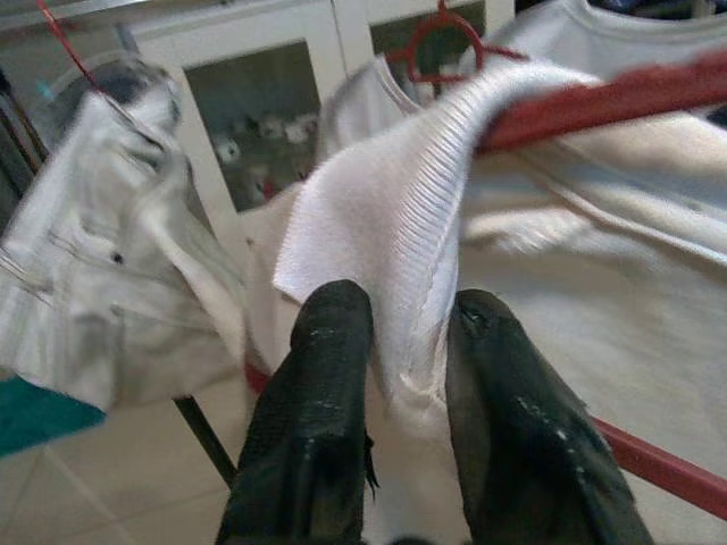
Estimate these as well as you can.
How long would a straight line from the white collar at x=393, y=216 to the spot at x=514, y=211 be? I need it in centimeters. about 2.6 centimeters
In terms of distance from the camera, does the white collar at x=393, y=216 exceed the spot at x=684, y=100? yes
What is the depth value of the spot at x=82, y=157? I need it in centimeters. about 36.2 centimeters
